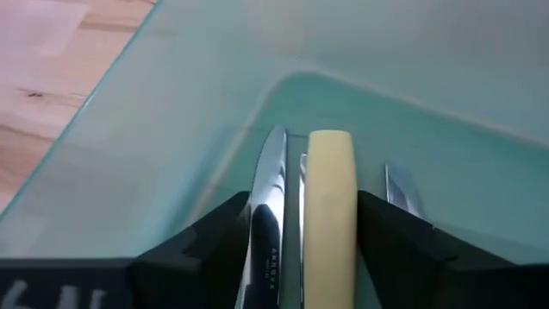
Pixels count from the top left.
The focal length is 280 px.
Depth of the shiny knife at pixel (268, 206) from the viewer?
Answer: 104 mm
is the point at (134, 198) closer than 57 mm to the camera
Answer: no
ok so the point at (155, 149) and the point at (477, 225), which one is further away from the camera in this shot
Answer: the point at (155, 149)
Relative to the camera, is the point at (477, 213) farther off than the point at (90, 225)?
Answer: no
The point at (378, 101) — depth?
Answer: 122 mm
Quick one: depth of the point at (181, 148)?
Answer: 141 mm
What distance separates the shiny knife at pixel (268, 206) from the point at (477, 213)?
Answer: 76 mm
